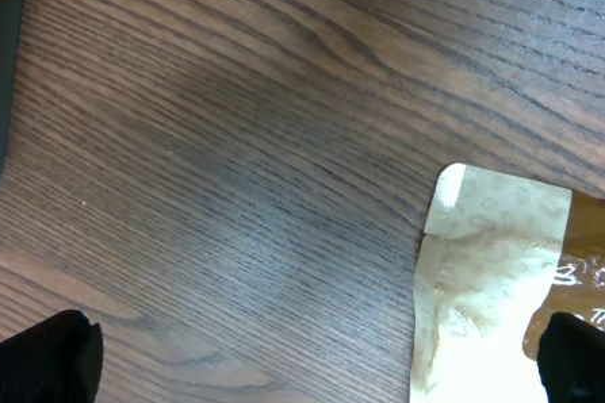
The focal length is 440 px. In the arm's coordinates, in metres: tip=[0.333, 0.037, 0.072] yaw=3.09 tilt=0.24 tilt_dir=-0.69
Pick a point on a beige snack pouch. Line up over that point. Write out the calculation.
Beige snack pouch: pixel (536, 250)
Going straight down, the gripper lands at: (343, 205)
Offset right in the picture ~ 0.071 m
Offset up in the picture ~ -0.010 m
Picture right, in the arm's axes = (cos(yaw), sin(yaw)) = (cos(3.09), sin(3.09)) = (-0.999, 0.052)
Picture up, in the arm's axes = (-sin(yaw), cos(yaw)) = (-0.052, -0.999)
Move = offset right * picture right + offset up * picture up = 0.071 * (-0.999, 0.052) + (-0.010) * (-0.052, -0.999) = (-0.070, 0.014) m
Target = tip + move = (0.333, 0.037) + (-0.070, 0.014) = (0.263, 0.051) m
Length of the move = sqrt((-0.070)**2 + 0.014**2) = 0.071 m
Lined up before moving (within 0.02 m)? 0.071 >= 0.02, so no
